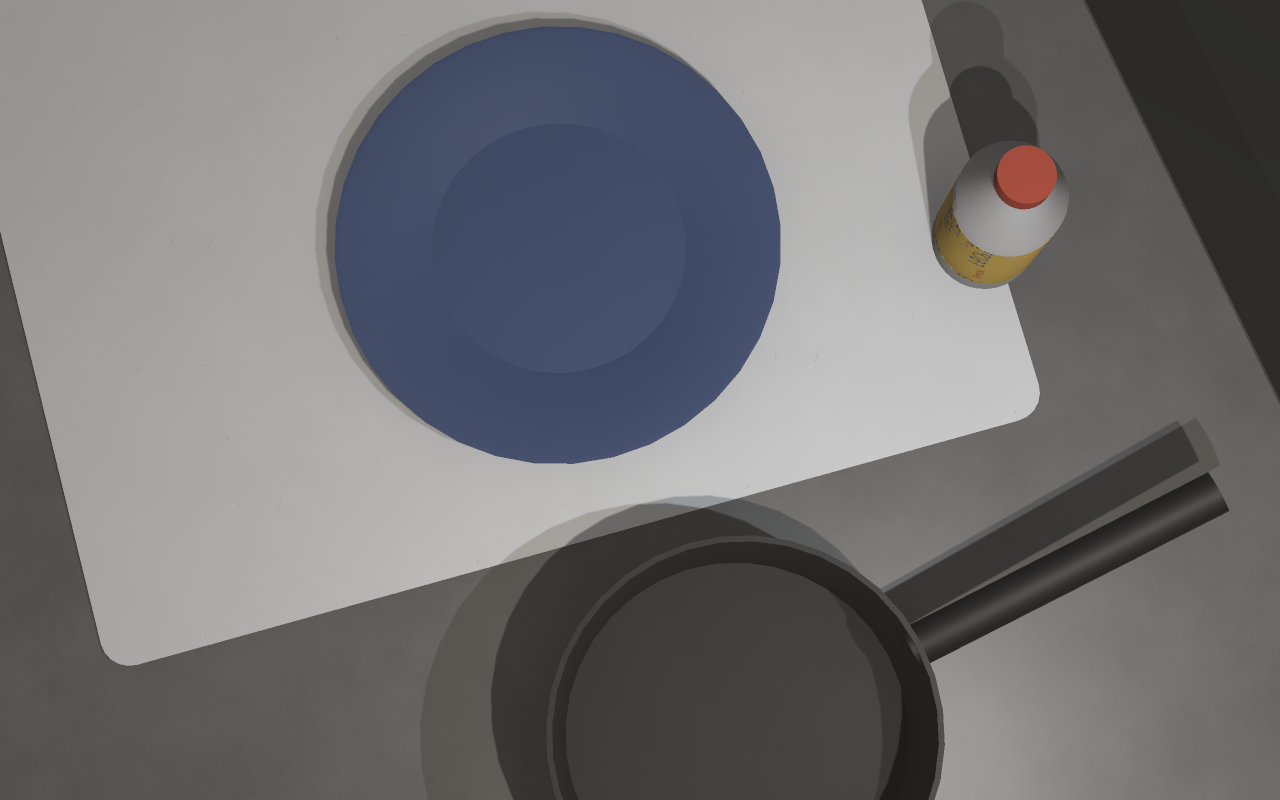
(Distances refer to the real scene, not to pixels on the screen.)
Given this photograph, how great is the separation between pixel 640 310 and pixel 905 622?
249mm

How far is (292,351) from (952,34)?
41.8 centimetres

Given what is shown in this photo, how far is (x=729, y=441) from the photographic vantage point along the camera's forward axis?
1304mm

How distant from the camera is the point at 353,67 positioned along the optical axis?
1.334m

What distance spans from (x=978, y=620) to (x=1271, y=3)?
1.193 m

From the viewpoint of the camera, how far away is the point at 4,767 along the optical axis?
128.1 cm

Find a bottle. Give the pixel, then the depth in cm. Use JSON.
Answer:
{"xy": [999, 214], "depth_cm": 119.2}

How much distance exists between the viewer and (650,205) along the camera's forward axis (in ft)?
4.326

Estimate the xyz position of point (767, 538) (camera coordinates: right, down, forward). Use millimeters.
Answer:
(65, 70, 1183)

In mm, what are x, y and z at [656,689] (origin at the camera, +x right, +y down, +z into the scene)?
(9, 159, 1282)

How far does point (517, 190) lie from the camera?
51.96 inches

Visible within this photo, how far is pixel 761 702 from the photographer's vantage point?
1281 millimetres

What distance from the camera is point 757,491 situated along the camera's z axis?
130.0 cm

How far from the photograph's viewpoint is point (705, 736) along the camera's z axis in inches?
50.34

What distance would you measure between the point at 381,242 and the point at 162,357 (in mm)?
139
